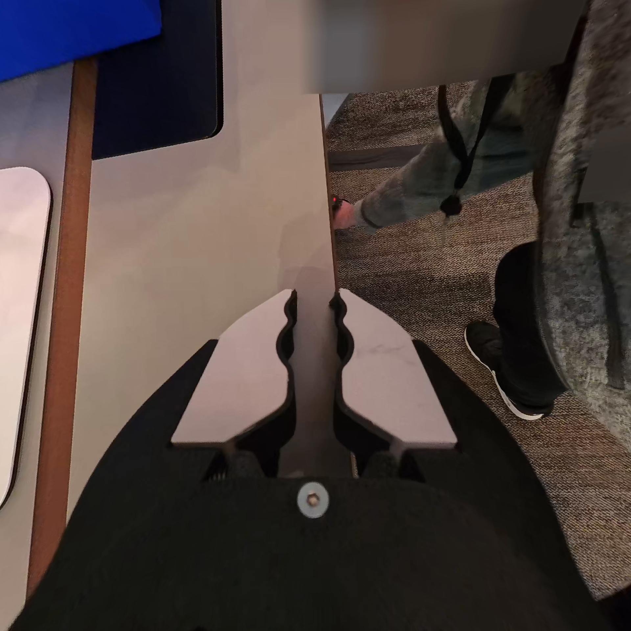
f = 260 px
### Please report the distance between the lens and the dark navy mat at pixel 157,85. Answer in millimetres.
181 mm.

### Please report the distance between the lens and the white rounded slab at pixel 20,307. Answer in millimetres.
164 mm.

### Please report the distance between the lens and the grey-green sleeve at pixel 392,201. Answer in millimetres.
592 mm.

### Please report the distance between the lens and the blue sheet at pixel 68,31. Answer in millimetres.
176 mm.

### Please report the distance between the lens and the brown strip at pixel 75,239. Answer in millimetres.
172 mm.

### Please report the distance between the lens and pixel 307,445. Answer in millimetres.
132 mm.

